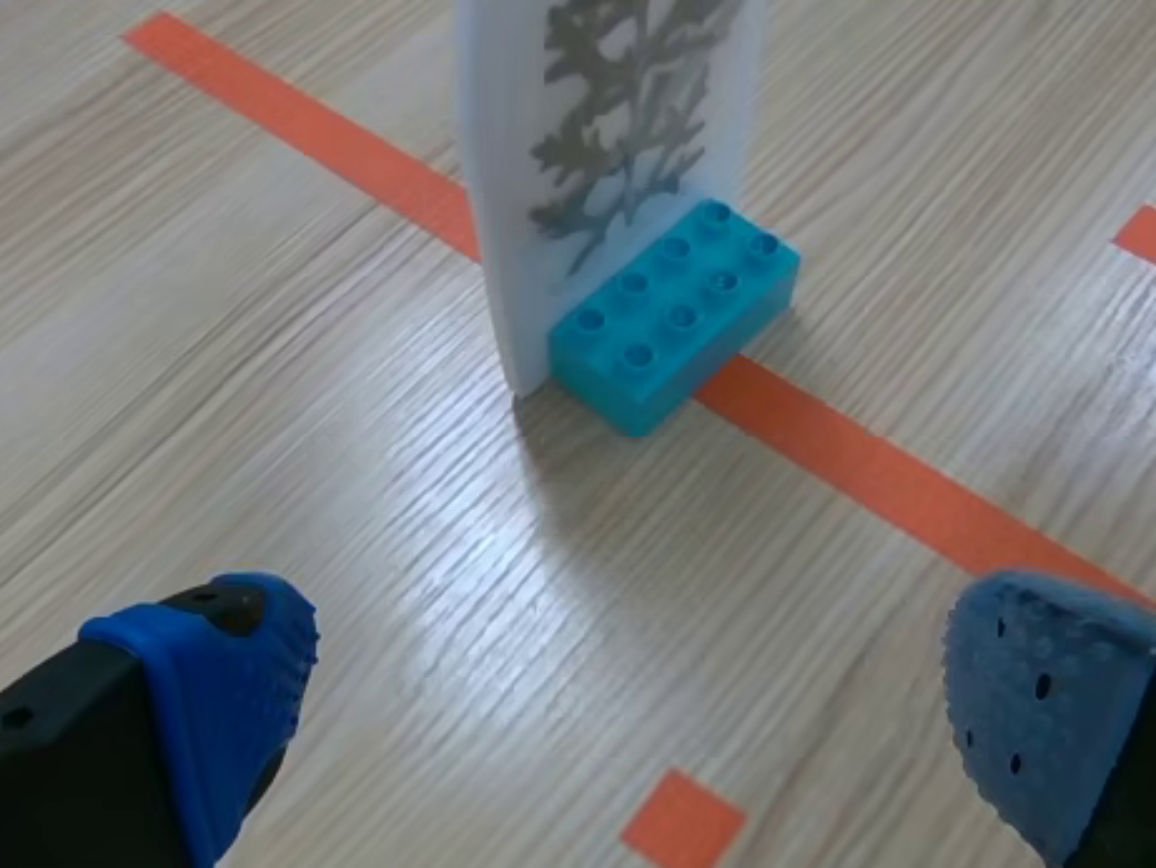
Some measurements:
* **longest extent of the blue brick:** 6.3 centimeters.
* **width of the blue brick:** 3.4 centimeters.
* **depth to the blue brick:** 24.8 centimeters.
